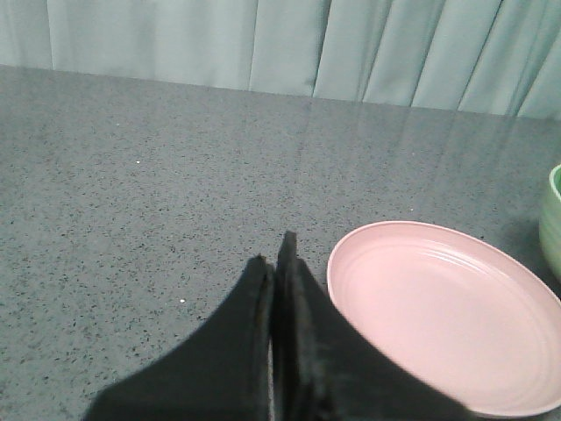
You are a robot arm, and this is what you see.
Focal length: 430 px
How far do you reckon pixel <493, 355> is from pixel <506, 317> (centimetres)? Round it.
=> 5
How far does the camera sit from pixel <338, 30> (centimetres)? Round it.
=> 71
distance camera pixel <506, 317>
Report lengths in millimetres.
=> 361
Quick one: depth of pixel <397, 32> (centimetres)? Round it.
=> 74
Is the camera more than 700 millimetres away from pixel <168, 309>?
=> no
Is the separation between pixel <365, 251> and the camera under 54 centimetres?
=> yes
